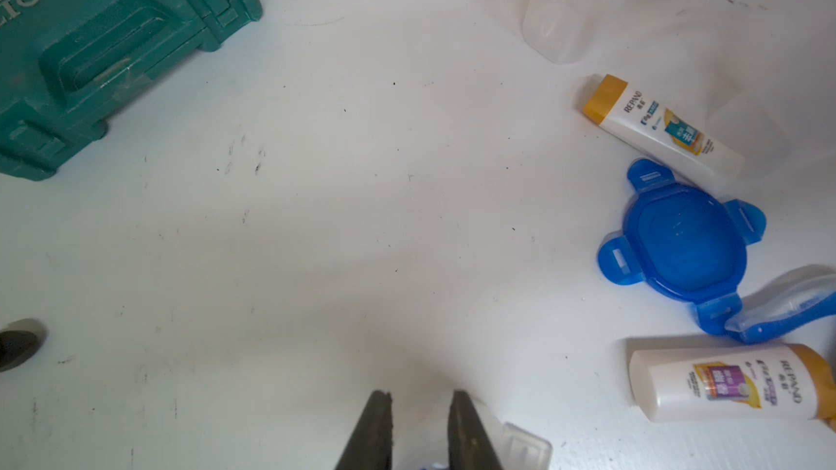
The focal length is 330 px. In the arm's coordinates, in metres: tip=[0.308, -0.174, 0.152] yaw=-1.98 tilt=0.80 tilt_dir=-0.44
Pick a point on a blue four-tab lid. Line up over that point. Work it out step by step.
Blue four-tab lid: at (680, 247)
Going straight down, the gripper lands at: (414, 371)
Offset right in the picture ~ 0.195 m
Offset up in the picture ~ 0.079 m
Picture right, in the arm's axes = (cos(yaw), sin(yaw)) = (cos(-1.98), sin(-1.98)) = (-0.398, -0.917)
Picture up, in the arm's axes = (-sin(yaw), cos(yaw)) = (0.917, -0.398)
Move = offset right * picture right + offset up * picture up = 0.195 * (-0.398, -0.917) + 0.079 * (0.917, -0.398) = (-0.005, -0.210) m
Target = tip + move = (0.308, -0.174) + (-0.005, -0.210) = (0.303, -0.384) m
Length of the move = sqrt((-0.005)**2 + (-0.210)**2) = 0.210 m
Lined up before the move (within 0.02 m)? 0.210 >= 0.02, so no
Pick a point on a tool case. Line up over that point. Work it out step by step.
Tool case: at (86, 10)
Going straight down, the gripper lands at: (414, 371)
Offset right in the picture ~ -0.251 m
Offset up in the picture ~ 0.241 m
Picture right, in the arm's axes = (cos(yaw), sin(yaw)) = (cos(-1.98), sin(-1.98)) = (-0.398, -0.917)
Picture up, in the arm's axes = (-sin(yaw), cos(yaw)) = (0.917, -0.398)
Move = offset right * picture right + offset up * picture up = -0.251 * (-0.398, -0.917) + 0.241 * (0.917, -0.398) = (0.321, 0.134) m
Target = tip + move = (0.308, -0.174) + (0.321, 0.134) = (0.629, -0.040) m
Length of the move = sqrt(0.321**2 + 0.134**2) = 0.348 m
Lined up before the move (within 0.02 m)? 0.348 >= 0.02, so no
